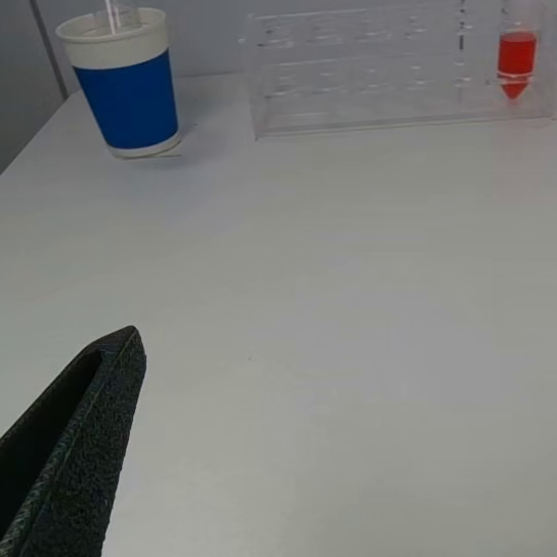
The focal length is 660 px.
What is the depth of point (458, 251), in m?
0.388
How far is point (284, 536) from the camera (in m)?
0.249
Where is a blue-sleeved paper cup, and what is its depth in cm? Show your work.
Location: (118, 47)
Edge pixels: (87, 99), (169, 62)
Size in pixels = √((169 - 87)² + (99 - 62)²) = 90 px
Physical size ≈ 6.7 cm
Distance from the camera = focal length · physical size / size in pixels = 660 · 6.7 / 90 = 49.1 cm
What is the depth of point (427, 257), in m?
0.385
